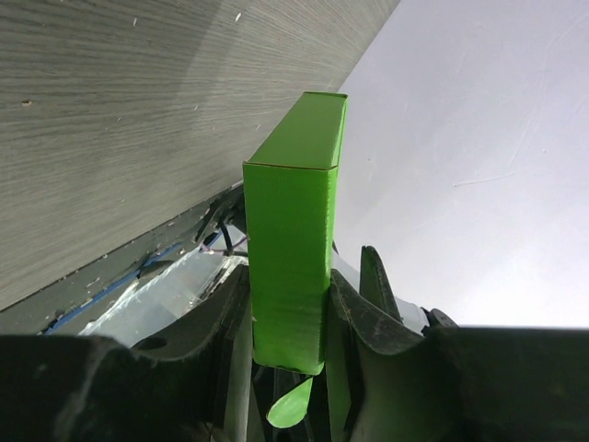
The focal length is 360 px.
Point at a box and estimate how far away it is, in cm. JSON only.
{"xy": [291, 174], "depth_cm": 10.3}
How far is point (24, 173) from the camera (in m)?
0.146
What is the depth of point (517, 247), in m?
0.749
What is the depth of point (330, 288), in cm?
12.2
